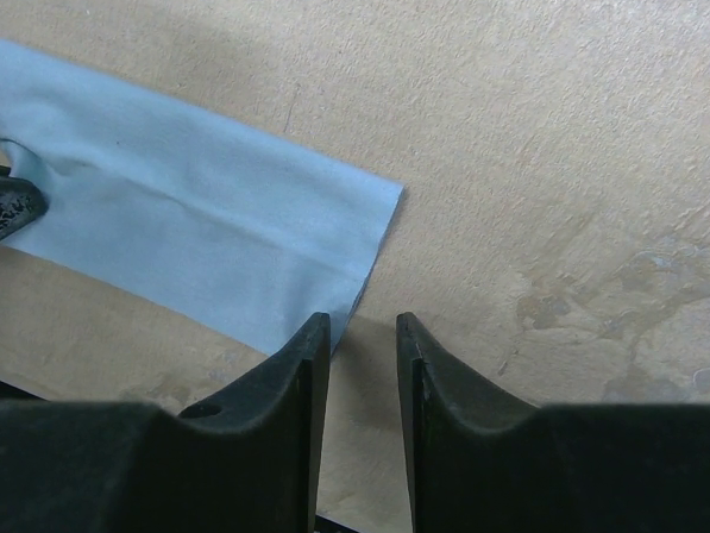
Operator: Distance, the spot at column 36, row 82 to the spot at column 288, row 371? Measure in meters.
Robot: 0.137
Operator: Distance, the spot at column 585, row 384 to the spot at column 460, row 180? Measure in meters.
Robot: 0.077
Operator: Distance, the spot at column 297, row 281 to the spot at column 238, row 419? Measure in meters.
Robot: 0.088
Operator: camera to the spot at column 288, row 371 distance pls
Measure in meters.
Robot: 0.095
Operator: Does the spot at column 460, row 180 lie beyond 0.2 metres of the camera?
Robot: no
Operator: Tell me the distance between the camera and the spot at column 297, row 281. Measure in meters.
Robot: 0.155
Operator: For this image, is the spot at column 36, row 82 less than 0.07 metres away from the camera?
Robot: no
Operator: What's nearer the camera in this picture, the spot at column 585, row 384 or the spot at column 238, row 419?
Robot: spot at column 238, row 419
